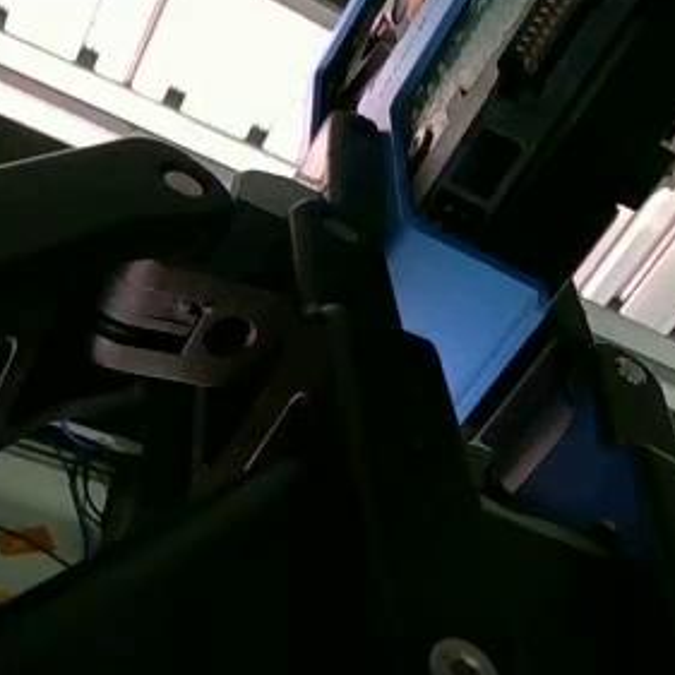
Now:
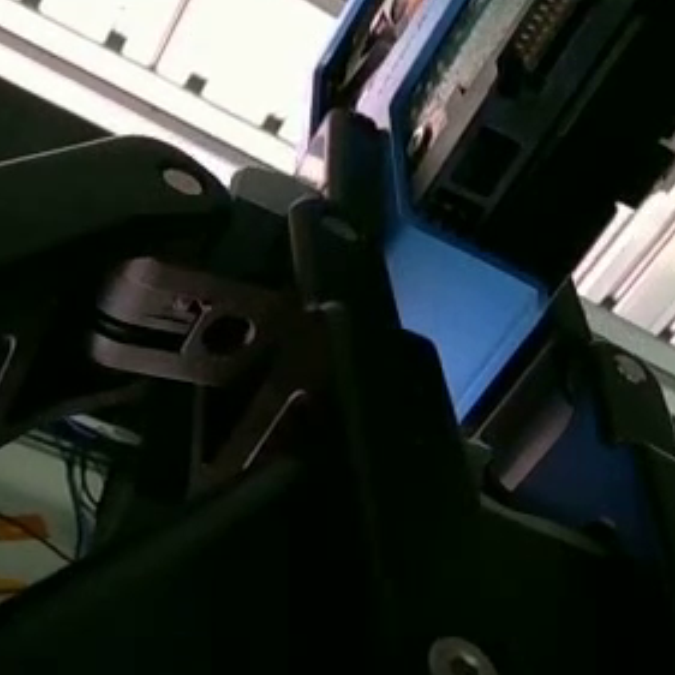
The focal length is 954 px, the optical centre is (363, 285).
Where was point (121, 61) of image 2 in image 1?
[93, 78]
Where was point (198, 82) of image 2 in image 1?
[176, 97]
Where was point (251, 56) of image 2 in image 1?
[231, 66]
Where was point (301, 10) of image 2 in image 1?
[281, 17]
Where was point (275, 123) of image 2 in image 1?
[259, 135]
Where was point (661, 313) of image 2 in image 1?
[673, 308]
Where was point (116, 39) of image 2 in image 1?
[87, 56]
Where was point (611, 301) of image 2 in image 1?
[618, 300]
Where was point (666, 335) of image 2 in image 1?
out of view
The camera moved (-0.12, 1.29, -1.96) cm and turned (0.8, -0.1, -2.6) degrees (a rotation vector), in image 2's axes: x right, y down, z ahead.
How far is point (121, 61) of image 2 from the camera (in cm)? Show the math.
In image 1: (93, 78)
Lens distortion: small
With the camera's turn undone = (93, 78) rotated by (-0.8, 0.1, 2.6) degrees = (105, 80)
Shift in y = 80 - 61 = 19 px
Pixels from centre = 80 - 285 = -205 px
Depth = (focal length * move down - pixels from centre * move ahead) / shift = (954 * 1.29 - (-205) * (-1.96)) / 19 = (1230.66 - 401.8) / 19 = 828.86 / 19 = 43.6 cm
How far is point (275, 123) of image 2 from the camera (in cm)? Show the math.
In image 1: (259, 135)
Lens distortion: small
With the camera's turn undone = (259, 135) rotated by (-0.8, 0.1, 2.6) degrees = (267, 144)
Shift in y = 144 - 123 = 21 px
Pixels from centre = 144 - 285 = -141 px
Depth = (focal length * move down - pixels from centre * move ahead) / shift = (954 * 1.29 - (-141) * (-1.96)) / 21 = (1230.66 - 276.36) / 21 = 954.3 / 21 = 45.4 cm
